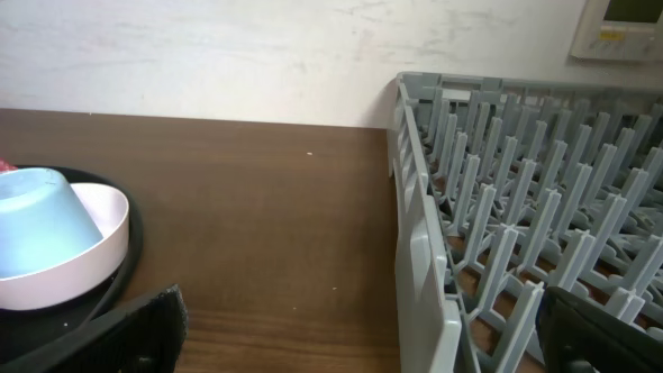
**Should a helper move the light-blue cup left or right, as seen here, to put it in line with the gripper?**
right

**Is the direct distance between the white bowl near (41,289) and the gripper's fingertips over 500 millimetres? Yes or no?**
No

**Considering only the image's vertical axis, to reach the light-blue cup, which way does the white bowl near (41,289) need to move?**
up

